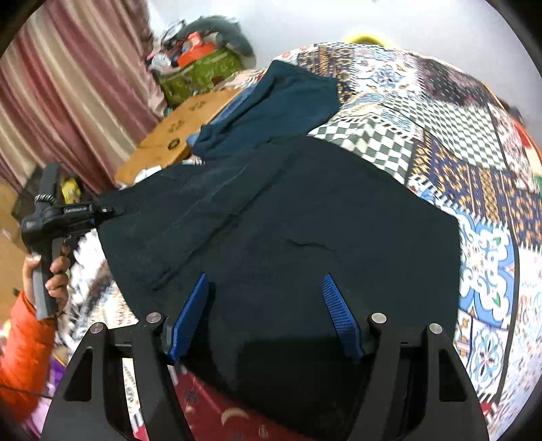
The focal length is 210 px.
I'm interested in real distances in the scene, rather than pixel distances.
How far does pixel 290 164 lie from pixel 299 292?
0.419 ft

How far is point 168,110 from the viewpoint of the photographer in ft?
4.777

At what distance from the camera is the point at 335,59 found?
0.452 metres

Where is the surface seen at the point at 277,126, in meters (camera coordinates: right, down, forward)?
(0.025, -0.185, 0.364)

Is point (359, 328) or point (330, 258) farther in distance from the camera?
point (330, 258)

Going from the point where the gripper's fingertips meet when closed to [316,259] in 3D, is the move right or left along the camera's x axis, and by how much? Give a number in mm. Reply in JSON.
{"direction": "right", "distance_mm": 34}

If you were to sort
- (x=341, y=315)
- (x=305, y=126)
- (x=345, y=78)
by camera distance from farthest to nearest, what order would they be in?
(x=345, y=78) → (x=305, y=126) → (x=341, y=315)

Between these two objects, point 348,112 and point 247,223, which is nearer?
point 247,223

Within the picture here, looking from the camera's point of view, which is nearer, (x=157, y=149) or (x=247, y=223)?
(x=247, y=223)

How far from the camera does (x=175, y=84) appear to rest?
127.2cm

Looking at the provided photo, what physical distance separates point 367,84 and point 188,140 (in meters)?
0.486

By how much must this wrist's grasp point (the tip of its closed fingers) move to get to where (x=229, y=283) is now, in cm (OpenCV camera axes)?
(-2.5, 0.3, 0.6)

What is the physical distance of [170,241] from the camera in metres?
0.172

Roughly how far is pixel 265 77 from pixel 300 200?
412 mm

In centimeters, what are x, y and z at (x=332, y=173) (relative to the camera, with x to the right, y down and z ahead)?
(6.3, -4.9, 18.6)

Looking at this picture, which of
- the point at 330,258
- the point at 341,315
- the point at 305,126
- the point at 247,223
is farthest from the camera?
the point at 305,126

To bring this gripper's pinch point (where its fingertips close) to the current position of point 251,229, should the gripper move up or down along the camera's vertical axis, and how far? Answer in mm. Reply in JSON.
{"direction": "up", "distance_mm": 33}

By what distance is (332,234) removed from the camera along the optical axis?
14.8 cm

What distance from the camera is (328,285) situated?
10.4 centimetres

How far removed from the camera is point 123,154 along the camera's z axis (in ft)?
4.134

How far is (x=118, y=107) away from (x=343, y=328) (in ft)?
5.913

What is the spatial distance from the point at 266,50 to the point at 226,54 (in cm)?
30.3

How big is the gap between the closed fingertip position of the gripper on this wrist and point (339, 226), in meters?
0.070

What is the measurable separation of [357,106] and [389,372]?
0.350m

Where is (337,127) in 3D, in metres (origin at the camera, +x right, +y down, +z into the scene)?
(0.100, -0.135, 0.254)

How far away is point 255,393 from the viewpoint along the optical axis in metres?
0.085

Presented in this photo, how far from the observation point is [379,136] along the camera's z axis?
224 millimetres
